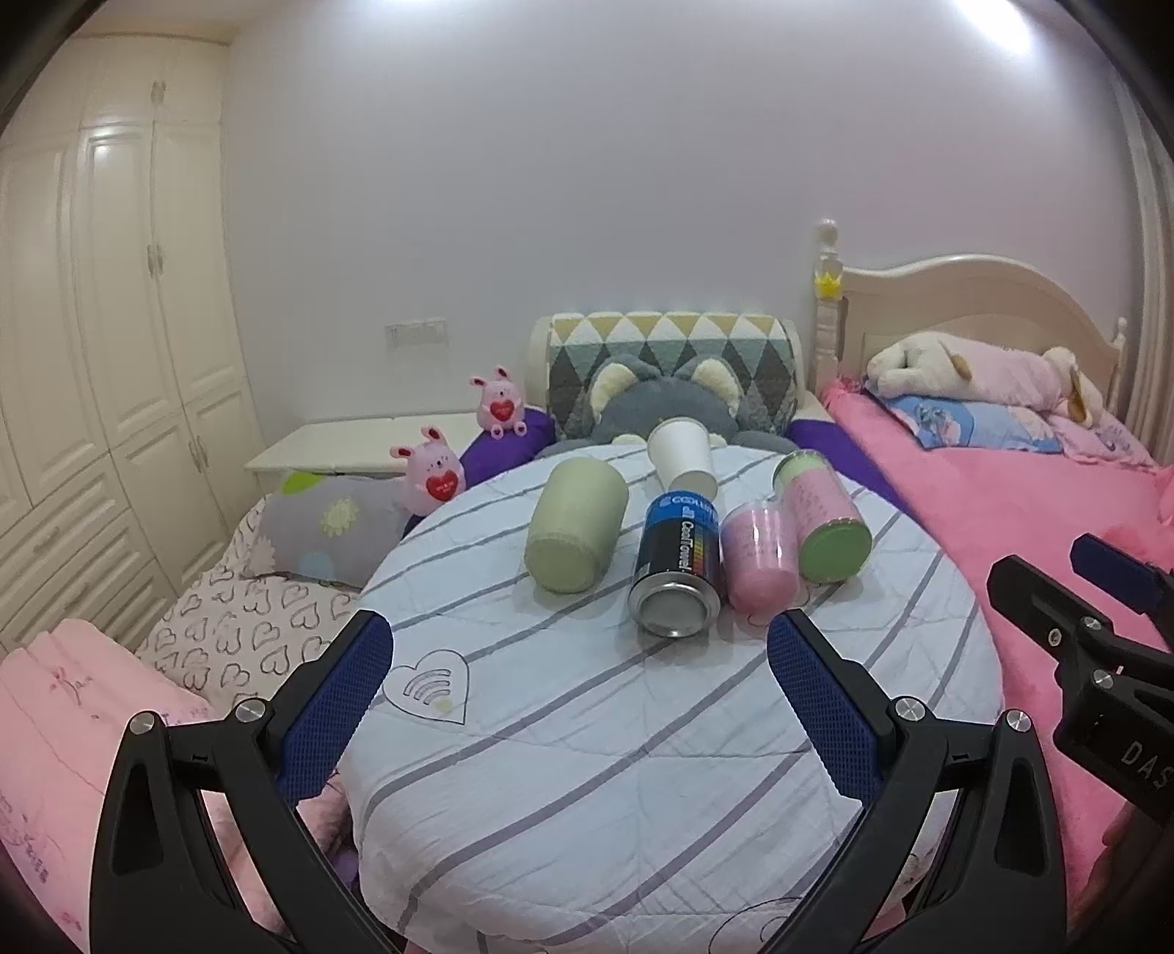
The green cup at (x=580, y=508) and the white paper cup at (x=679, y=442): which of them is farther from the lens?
the white paper cup

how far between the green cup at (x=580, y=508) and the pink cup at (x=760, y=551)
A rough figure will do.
14 centimetres

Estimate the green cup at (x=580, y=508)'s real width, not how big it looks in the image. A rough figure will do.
7 centimetres

